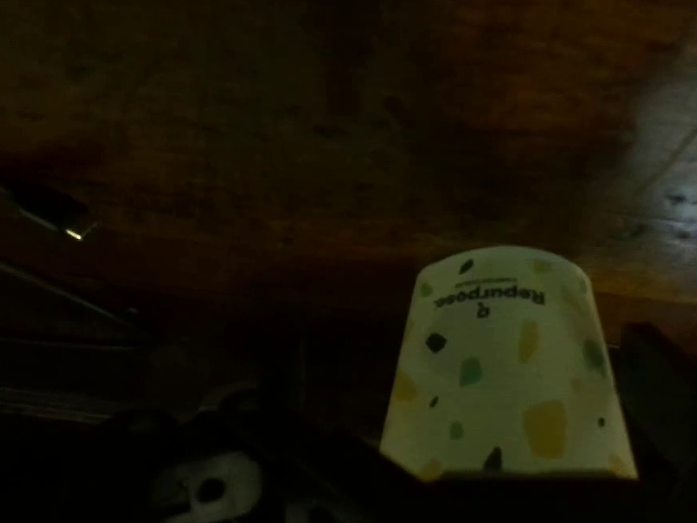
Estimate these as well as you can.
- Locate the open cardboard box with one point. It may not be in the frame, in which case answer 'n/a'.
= n/a
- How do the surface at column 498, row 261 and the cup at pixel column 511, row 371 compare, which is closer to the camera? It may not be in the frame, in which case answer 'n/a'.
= cup at pixel column 511, row 371
